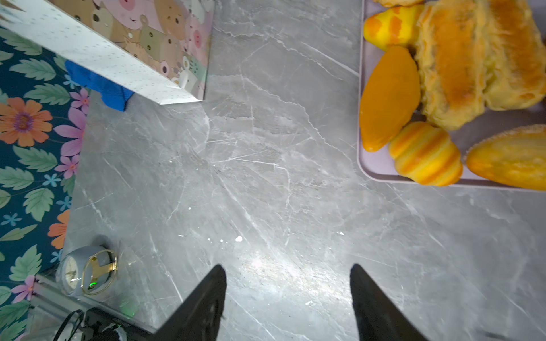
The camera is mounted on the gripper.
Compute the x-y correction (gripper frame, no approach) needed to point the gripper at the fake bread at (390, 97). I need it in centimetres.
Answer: Go 13.4 cm right and 4.9 cm up.
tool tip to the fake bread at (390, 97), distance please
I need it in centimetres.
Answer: I estimate 23.7 cm.
